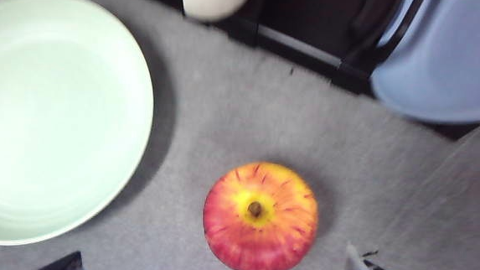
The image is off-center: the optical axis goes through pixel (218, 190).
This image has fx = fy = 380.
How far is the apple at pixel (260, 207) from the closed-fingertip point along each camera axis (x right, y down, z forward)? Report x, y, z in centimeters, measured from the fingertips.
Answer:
(2.5, -1.5, 9.0)
